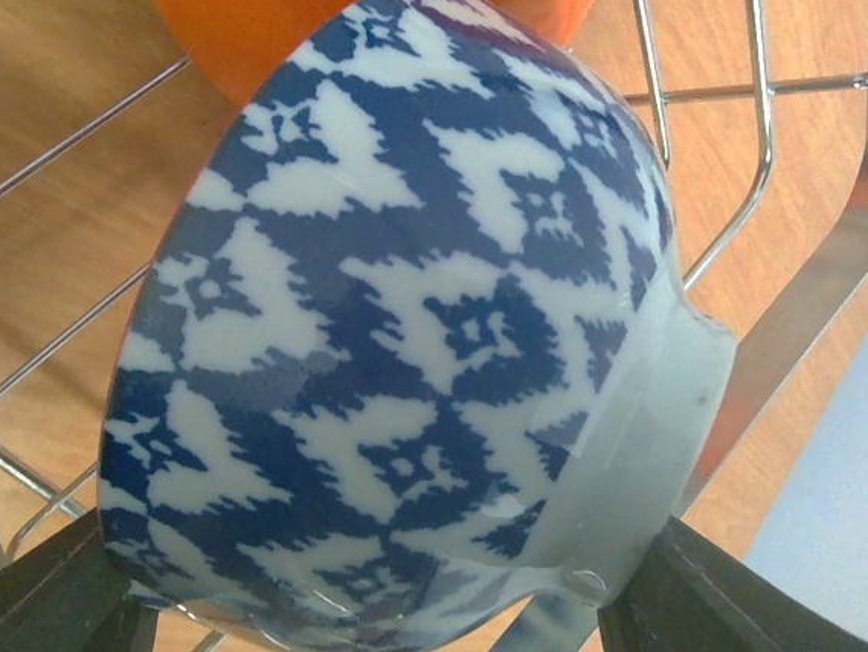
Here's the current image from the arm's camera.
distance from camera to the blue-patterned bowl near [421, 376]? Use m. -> 0.059 meters.
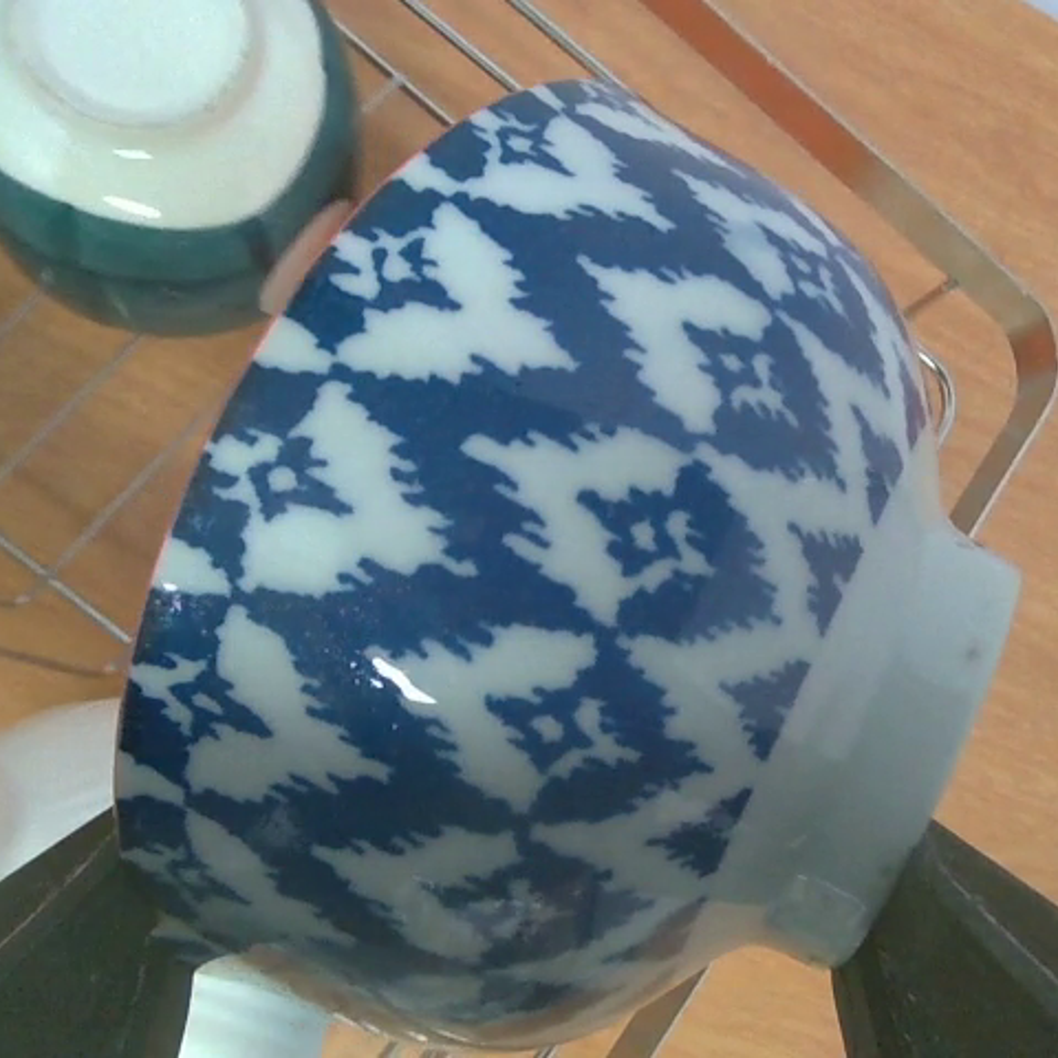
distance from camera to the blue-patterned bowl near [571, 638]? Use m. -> 0.060 meters.
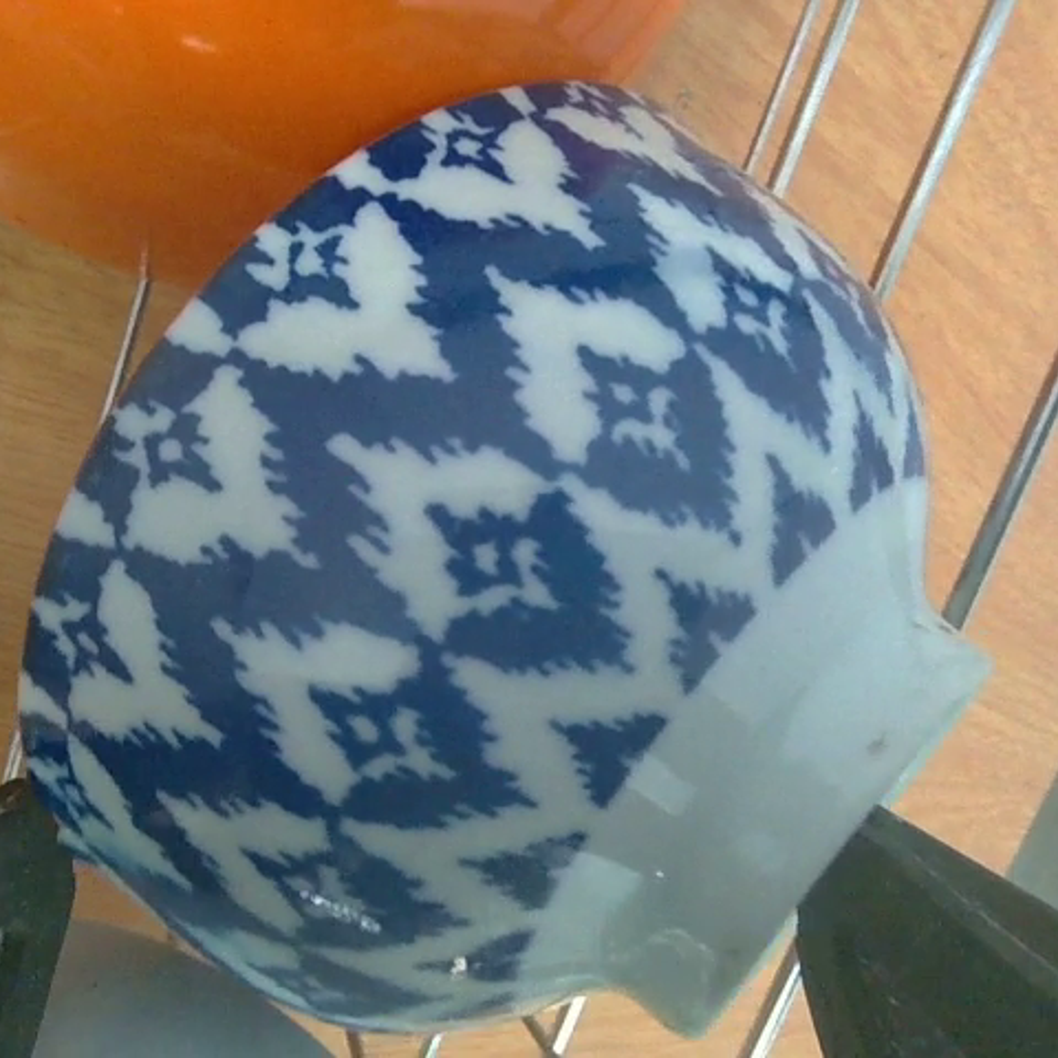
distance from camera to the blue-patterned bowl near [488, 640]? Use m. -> 0.059 meters.
